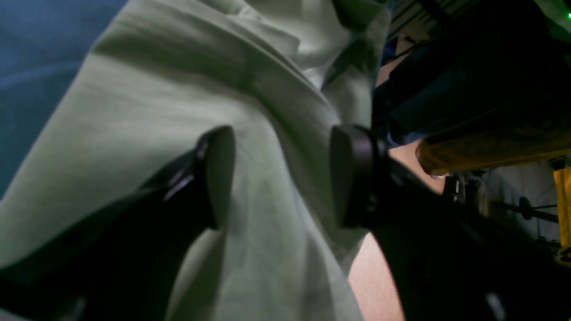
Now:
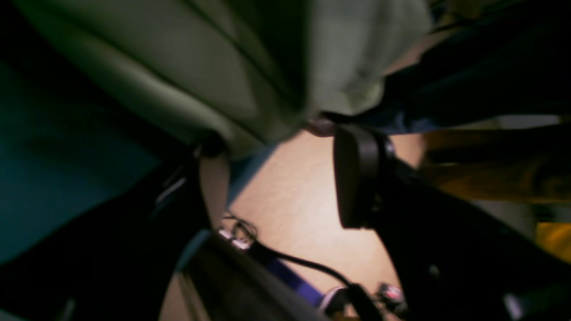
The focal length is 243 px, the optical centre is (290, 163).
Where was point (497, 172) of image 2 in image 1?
[497, 143]
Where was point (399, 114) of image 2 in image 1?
[388, 132]
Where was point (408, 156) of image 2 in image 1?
[409, 153]
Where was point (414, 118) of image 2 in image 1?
[403, 132]
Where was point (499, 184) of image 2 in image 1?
[503, 154]
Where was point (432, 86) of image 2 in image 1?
[408, 102]
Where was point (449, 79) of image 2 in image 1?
[422, 93]
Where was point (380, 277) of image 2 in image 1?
hidden
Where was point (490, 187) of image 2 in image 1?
[497, 159]
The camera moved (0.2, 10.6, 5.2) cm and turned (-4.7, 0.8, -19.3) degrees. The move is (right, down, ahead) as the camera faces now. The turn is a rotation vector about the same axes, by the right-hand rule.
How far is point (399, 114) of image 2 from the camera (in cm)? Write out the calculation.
Match in image 1: (388, 132)
Lens distortion: small
With the camera's turn undone = (388, 132) rotated by (4.7, -0.8, 19.3) degrees = (393, 146)
Disparity in y = 146 - 114 = 32 px
Pixels from centre = 146 - 163 = -17 px
Depth = (focal length * move down - pixels from centre * move ahead) / disparity = (243 * 10.6 - (-17) * 5.2) / 32 = (2575.8 - (-88.4)) / 32 = 2664.2 / 32 = 83.3 cm
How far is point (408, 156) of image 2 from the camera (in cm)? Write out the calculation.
Match in image 1: (409, 153)
Lens distortion: small
With the camera's turn undone = (409, 153) rotated by (4.7, -0.8, 19.3) degrees = (405, 173)
Disparity in y = 173 - 156 = 17 px
Pixels from centre = 173 - 163 = 10 px
Depth = (focal length * move down - pixels from centre * move ahead) / disparity = (243 * 10.6 - 10 * 5.2) / 17 = (2575.8 - 52) / 17 = 2523.8 / 17 = 148.5 cm
